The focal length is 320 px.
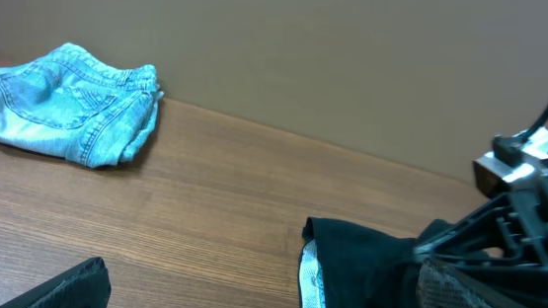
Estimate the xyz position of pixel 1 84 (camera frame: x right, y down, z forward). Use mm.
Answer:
(-317, -81, 363)

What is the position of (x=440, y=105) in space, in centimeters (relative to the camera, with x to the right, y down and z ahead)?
(30.8, -9.0, 59.8)

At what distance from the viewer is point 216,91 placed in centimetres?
58.7

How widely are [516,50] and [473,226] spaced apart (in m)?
0.47

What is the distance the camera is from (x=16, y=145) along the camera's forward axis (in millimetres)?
338

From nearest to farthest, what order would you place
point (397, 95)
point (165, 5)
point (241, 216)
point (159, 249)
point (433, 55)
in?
1. point (159, 249)
2. point (241, 216)
3. point (165, 5)
4. point (433, 55)
5. point (397, 95)

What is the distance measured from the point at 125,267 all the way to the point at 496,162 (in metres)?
0.32

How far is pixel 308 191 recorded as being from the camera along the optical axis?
0.47m

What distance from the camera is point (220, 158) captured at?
1.547 feet

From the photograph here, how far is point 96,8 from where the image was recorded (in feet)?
1.69

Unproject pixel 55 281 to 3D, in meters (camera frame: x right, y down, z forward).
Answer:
(-0.052, 0.030, 0.074)

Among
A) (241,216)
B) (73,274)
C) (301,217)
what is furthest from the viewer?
(301,217)

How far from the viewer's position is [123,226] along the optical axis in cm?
30.9

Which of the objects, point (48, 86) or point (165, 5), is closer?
point (48, 86)

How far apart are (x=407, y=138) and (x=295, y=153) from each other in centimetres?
23.9

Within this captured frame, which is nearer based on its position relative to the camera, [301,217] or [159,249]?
[159,249]

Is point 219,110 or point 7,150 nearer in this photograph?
point 7,150

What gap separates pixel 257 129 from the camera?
1.947 feet

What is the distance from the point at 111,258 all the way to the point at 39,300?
0.776 ft

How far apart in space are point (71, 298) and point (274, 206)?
34.1 centimetres

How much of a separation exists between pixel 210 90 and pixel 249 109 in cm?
7.8

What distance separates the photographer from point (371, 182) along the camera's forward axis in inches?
21.86

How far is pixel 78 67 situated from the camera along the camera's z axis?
49.4cm
